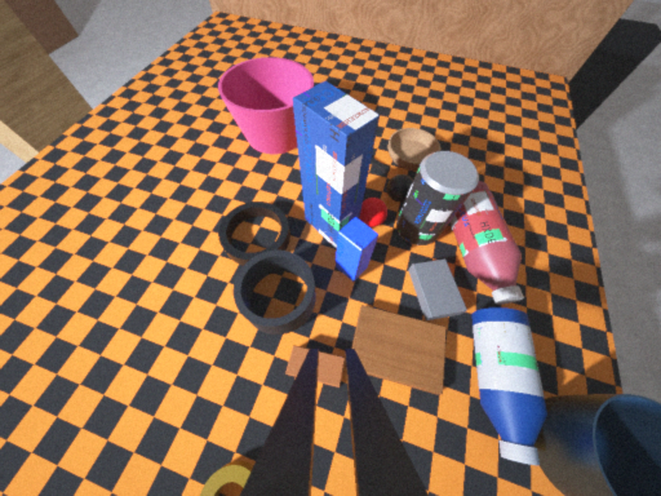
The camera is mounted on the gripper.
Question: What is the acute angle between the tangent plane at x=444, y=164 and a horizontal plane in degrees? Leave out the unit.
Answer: 0

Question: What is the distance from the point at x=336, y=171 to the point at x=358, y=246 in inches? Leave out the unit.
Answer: 3.2

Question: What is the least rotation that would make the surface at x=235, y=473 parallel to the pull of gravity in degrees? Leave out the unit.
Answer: 89

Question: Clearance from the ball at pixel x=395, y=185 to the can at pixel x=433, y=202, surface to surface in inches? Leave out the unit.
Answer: 0.4

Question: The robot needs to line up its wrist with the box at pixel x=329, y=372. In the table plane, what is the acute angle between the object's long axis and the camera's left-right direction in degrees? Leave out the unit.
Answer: 12

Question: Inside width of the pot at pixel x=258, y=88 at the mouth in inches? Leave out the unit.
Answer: 5.5

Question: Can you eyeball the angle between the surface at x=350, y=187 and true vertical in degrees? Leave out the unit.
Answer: 0

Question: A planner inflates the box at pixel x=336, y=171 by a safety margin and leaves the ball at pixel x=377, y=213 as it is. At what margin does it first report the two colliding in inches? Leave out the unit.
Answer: 0.4

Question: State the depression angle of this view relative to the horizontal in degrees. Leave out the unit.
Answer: 61

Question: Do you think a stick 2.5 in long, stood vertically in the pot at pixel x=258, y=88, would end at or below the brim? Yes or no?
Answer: yes

